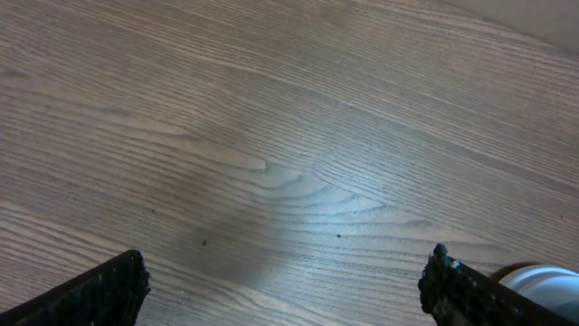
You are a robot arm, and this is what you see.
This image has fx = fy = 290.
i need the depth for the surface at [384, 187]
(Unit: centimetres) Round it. approx. 31 centimetres
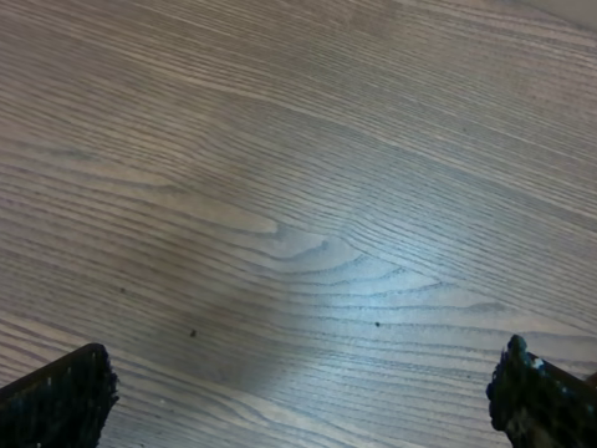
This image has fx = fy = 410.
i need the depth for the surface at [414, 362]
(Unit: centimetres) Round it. approx. 30 centimetres
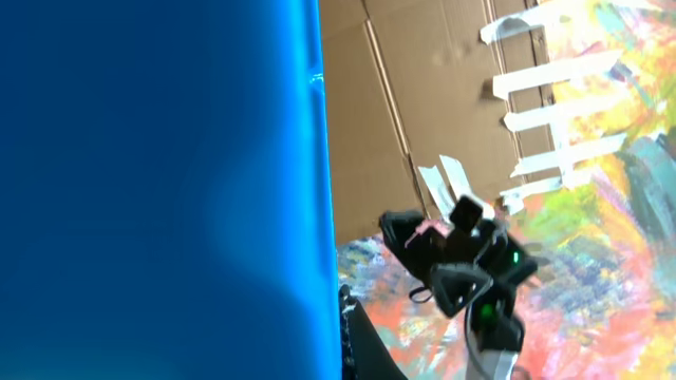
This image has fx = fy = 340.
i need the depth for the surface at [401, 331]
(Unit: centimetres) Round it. approx. 127 centimetres
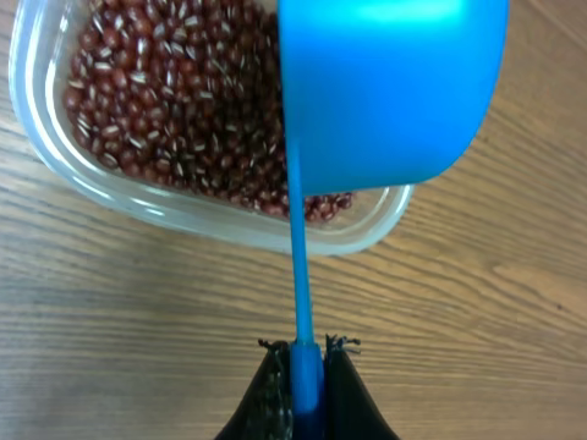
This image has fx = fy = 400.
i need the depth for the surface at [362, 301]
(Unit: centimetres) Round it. approx. 28 centimetres
